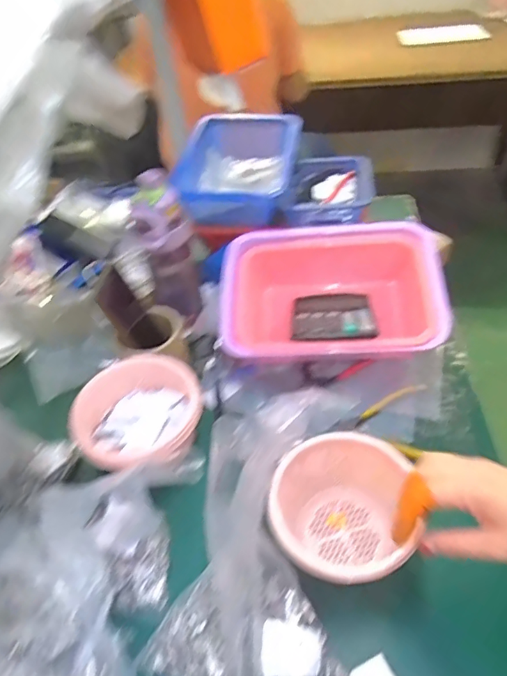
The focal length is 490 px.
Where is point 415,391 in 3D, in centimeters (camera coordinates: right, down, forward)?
(22.6, 7.4, 68.5)

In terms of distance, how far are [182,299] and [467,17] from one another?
2.413 m

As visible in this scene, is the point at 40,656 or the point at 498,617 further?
the point at 498,617

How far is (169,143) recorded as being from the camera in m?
1.009

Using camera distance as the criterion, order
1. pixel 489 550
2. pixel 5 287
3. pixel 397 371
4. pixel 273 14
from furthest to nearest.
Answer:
pixel 273 14
pixel 5 287
pixel 397 371
pixel 489 550

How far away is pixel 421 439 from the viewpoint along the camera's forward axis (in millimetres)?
637

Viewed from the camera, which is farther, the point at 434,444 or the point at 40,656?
the point at 434,444

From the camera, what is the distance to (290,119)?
37.38 inches

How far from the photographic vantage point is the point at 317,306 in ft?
2.556

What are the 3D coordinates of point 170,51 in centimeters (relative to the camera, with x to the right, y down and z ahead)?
(-14.2, -48.7, 83.8)

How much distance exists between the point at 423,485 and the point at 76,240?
2.403 feet

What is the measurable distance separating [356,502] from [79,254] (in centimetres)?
63.6

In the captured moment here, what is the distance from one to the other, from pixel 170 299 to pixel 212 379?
0.159m

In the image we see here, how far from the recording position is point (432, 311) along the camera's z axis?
66.2cm

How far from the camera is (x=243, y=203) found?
814 millimetres

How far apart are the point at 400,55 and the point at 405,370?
7.245 ft

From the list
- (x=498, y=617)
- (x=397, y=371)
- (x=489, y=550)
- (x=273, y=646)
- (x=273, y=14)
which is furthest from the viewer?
(x=273, y=14)

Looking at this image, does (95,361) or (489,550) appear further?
(95,361)

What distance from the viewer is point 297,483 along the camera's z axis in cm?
62.8

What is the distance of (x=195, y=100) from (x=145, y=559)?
0.793 meters

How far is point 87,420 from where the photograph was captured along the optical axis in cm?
60.2

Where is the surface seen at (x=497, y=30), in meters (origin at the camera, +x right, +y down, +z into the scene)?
(1.109, -1.397, 2.233)

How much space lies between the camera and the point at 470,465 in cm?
37.8
